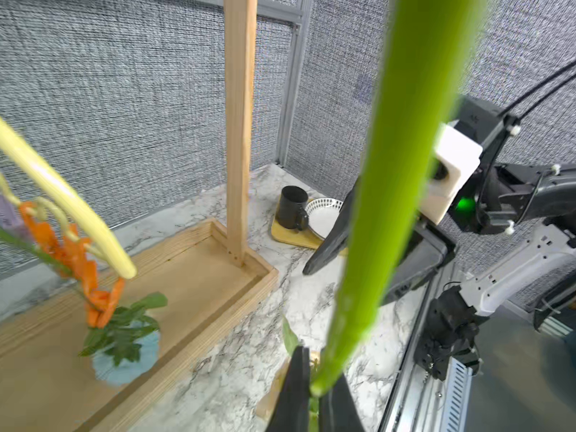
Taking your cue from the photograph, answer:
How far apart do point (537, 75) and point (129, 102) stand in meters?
0.90

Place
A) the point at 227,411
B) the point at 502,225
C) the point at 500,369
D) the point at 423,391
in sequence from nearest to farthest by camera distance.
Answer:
1. the point at 502,225
2. the point at 227,411
3. the point at 423,391
4. the point at 500,369

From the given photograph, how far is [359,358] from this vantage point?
1.591 ft

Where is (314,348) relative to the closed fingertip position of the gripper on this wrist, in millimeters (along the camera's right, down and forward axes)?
(48, 203, 394)

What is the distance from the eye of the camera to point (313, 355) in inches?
17.91

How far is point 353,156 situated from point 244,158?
516mm

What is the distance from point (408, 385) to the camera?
1.509ft

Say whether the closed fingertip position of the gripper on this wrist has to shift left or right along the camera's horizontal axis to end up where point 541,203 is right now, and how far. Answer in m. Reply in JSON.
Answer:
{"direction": "right", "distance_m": 0.319}

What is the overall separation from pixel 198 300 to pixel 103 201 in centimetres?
33.9

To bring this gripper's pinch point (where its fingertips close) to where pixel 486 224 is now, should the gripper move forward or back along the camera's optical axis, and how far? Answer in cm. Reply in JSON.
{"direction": "forward", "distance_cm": 15.5}

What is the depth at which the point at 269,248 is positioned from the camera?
0.66m

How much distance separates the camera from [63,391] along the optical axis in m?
0.39

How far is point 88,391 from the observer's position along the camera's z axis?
392 millimetres

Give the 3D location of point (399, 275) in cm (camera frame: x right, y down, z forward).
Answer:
(8.6, 4.3, 17.6)

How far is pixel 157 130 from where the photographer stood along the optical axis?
2.110 ft

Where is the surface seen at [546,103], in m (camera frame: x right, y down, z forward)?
(0.576, -0.236, 0.489)

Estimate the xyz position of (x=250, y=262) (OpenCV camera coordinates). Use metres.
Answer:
(-0.085, 0.104, 0.581)

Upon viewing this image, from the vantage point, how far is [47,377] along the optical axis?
39.9cm

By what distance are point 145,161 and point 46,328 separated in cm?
37.8

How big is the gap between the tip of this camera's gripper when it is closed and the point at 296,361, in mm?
13

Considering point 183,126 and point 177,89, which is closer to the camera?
point 177,89

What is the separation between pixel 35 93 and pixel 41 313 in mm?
350

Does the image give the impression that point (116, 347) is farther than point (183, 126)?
No

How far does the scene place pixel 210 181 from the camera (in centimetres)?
83.5

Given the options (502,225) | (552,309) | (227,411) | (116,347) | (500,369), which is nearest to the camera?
(502,225)

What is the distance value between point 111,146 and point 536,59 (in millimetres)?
954

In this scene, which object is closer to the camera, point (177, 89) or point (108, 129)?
point (108, 129)
